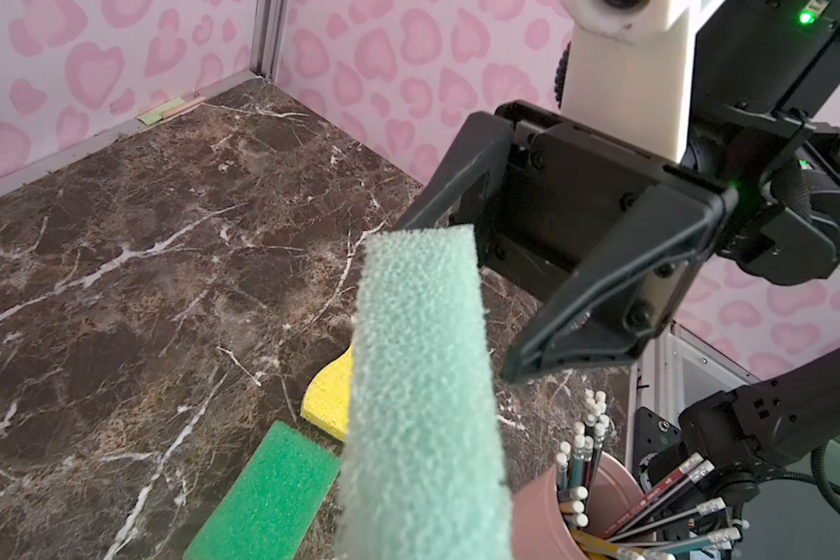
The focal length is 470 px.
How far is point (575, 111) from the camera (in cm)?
18.4
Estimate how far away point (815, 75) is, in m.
0.19
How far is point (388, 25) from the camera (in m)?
0.68
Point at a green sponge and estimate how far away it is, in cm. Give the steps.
Pixel: (243, 547)
Endpoints: (229, 490), (303, 536)
Apparent size = √((303 - 229)² + (536 - 490)²) = 87 px
Real size ≈ 6.4 cm
Distance = focal length × real size / apparent size = 470 × 6.4 / 87 = 34.6 cm
